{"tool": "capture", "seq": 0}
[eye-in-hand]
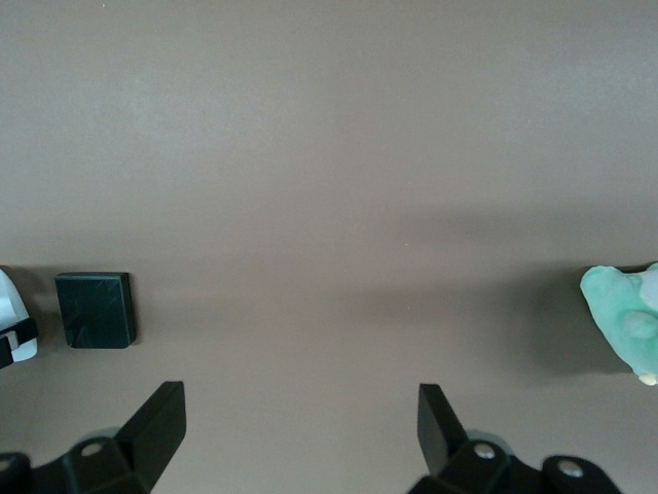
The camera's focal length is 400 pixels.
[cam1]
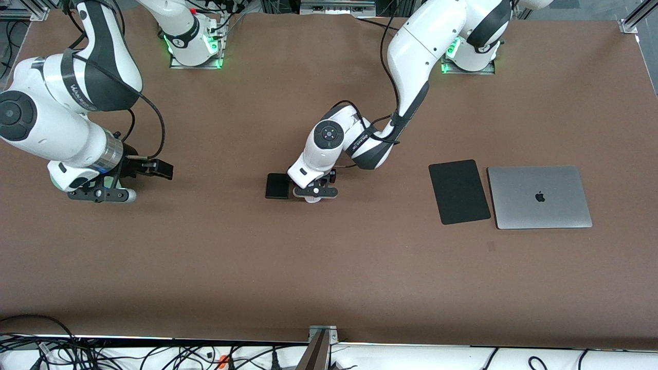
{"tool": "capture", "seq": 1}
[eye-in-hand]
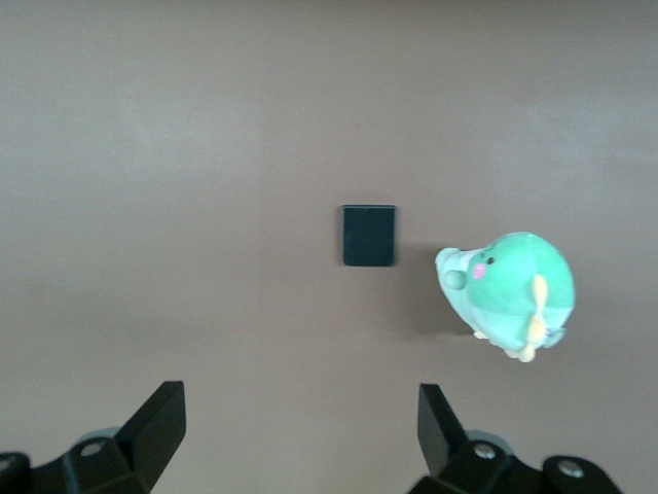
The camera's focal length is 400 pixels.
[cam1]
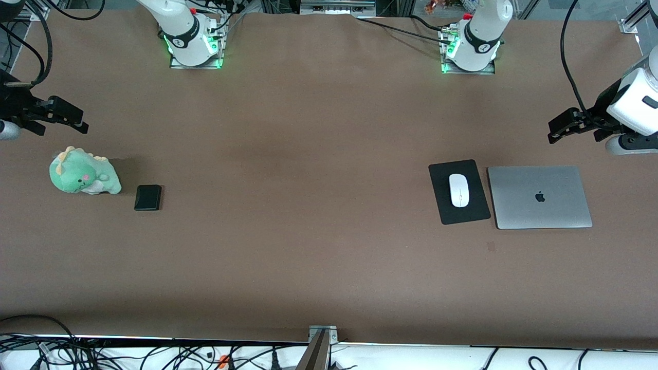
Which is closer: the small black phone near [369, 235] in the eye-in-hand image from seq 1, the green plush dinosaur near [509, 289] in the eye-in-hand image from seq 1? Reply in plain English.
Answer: the green plush dinosaur
